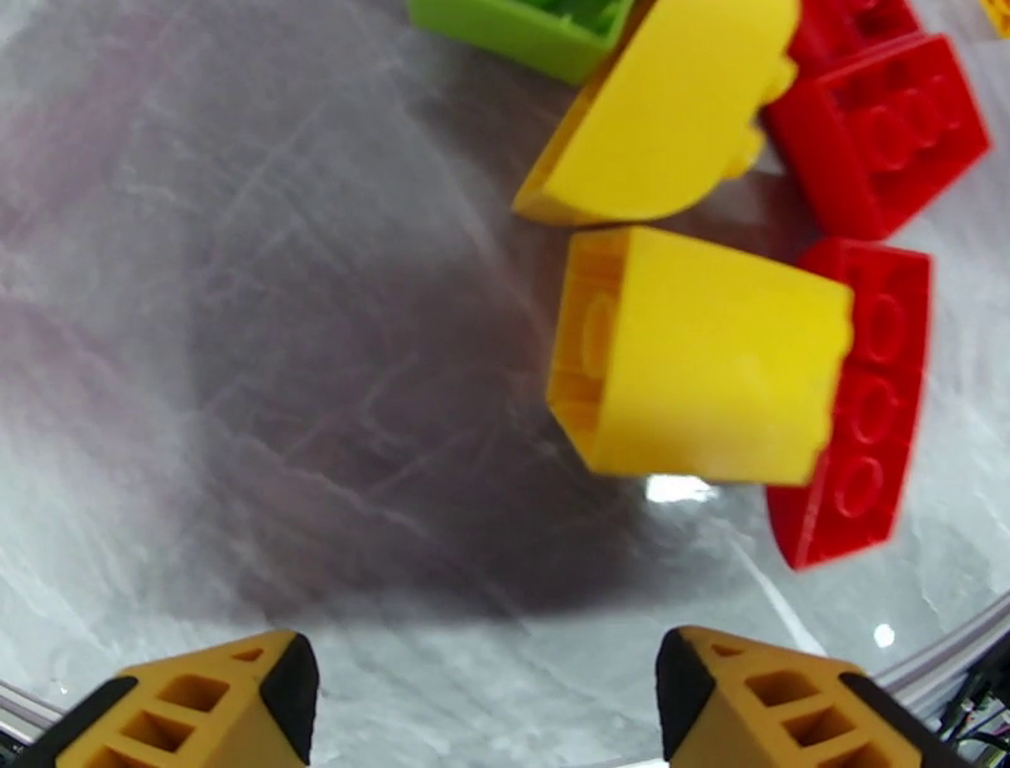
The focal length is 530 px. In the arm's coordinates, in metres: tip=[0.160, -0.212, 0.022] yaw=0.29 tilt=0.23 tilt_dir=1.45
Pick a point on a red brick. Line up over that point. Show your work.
Red brick: pixel (860, 418)
Spot straight below the gripper: (492, 599)
Error right in the picture ≈ 0.068 m
Error up in the picture ≈ 0.045 m
Picture right, in the arm's axes = (cos(yaw), sin(yaw)) = (cos(0.29), sin(0.29)) = (0.958, 0.286)
Picture up, in the arm's axes = (-sin(yaw), cos(yaw)) = (-0.286, 0.958)
Move = error right × picture right + error up × picture up = 0.068 × (0.958, 0.286) + 0.045 × (-0.286, 0.958) = (0.052, 0.063) m
New position = tip + move = (0.160, -0.212) + (0.052, 0.063) = (0.212, -0.149) m
Length of the move = √(0.052² + 0.063²) = 0.082 m
Lined up before the move (within 0.02 m)? 0.082 ≥ 0.02, so no
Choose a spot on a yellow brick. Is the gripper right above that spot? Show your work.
Yellow brick: pixel (700, 359)
Spot straight below the gripper: (492, 599)
Error right in the picture ≈ 0.023 m
Error up in the picture ≈ 0.058 m
Picture right, in the arm's axes = (cos(yaw), sin(yaw)) = (cos(0.29), sin(0.29)) = (0.958, 0.286)
Picture up, in the arm's axes = (-sin(yaw), cos(yaw)) = (-0.286, 0.958)
Move = error right × picture right + error up × picture up = 0.023 × (0.958, 0.286) + 0.058 × (-0.286, 0.958) = (0.005, 0.062) m
New position = tip + move = (0.160, -0.212) + (0.005, 0.062) = (0.165, -0.150) m
Length of the move = √(0.005² + 0.062²) = 0.062 m
Lined up (within 0.02 m)? 0.062 ≥ 0.02, so no
